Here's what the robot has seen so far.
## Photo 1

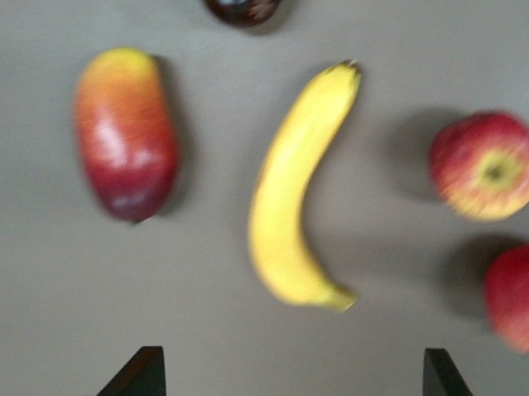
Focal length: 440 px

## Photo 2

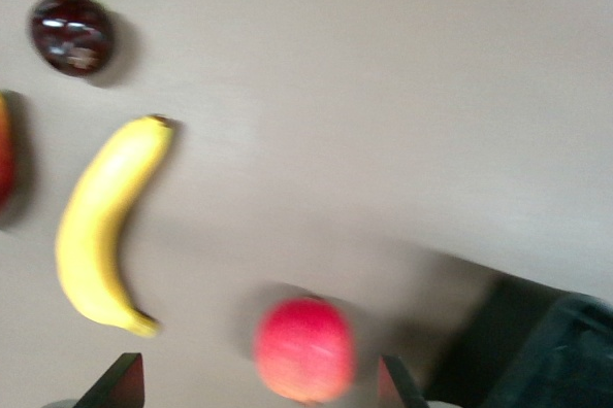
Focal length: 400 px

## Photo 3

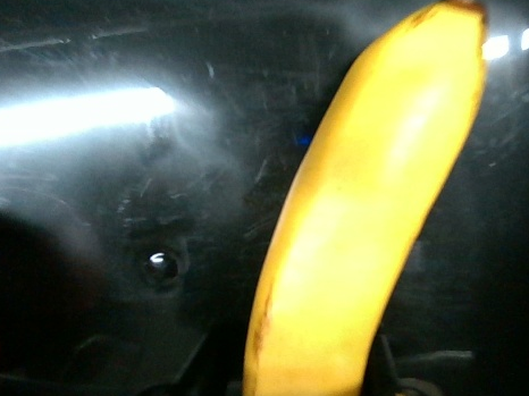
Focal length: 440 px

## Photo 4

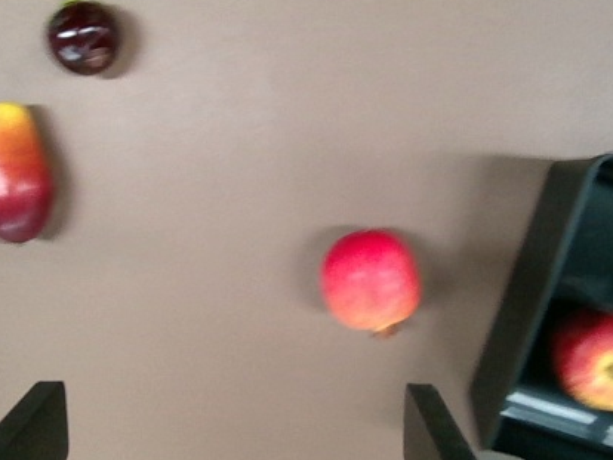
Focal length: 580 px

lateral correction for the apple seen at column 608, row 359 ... Right
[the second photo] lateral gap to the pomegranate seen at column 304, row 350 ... 0.9in to the right
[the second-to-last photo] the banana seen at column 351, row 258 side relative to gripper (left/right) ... Right
